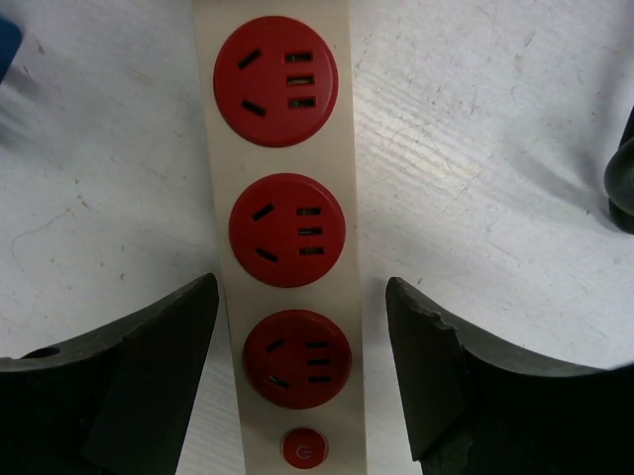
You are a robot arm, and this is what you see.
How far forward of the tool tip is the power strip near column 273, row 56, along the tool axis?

Approximately 1.2 inches.

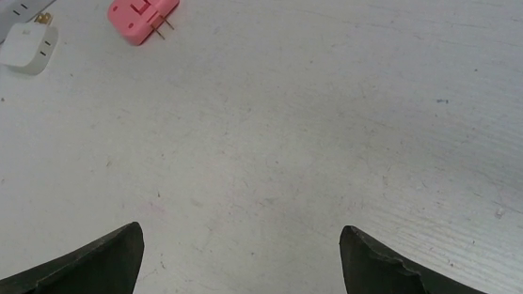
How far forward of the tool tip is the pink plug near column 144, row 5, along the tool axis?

Approximately 10.7 inches.

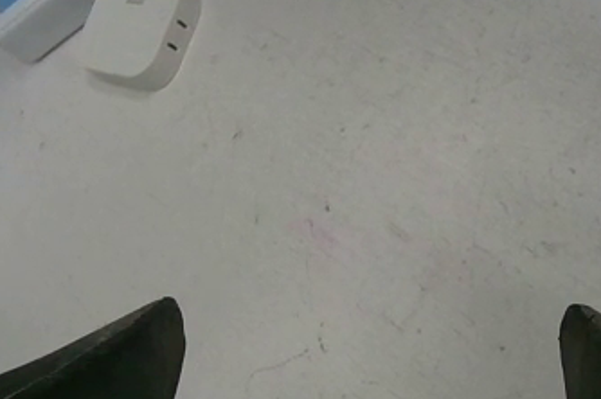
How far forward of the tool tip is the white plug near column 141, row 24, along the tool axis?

Approximately 9.3 inches.

